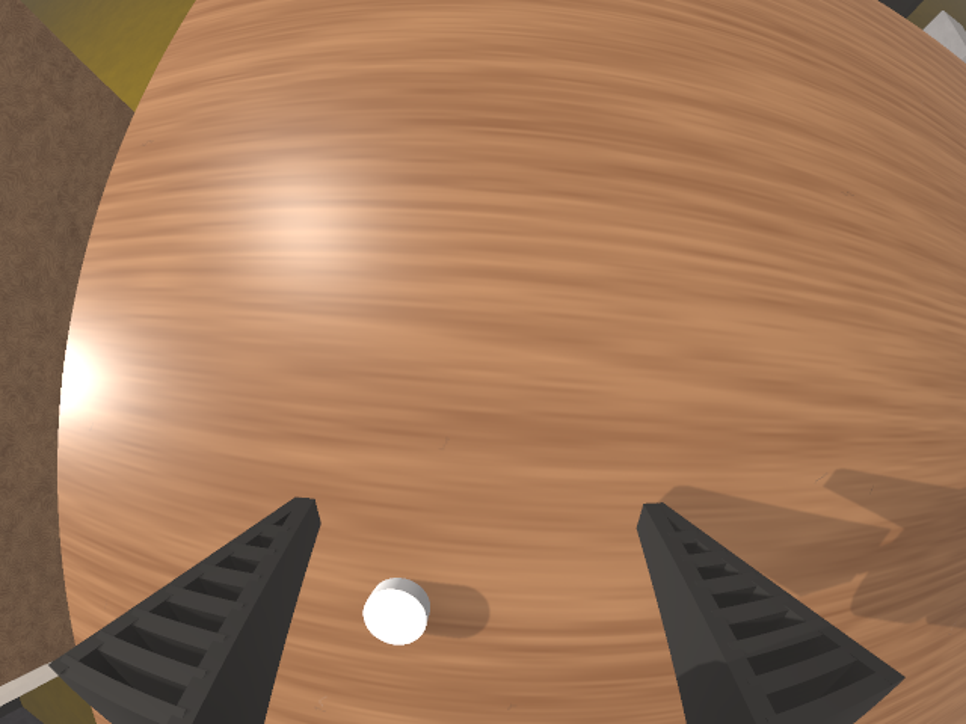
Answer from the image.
1. Compared with the jaws, is the point at column 865, row 404 on the left or the right?
Right.
2. Compared with the jaws, is the cap on the left or the right?
Left.
3. Compared with the jaws, is the point at column 385, row 338 on the left or the right?
Left.
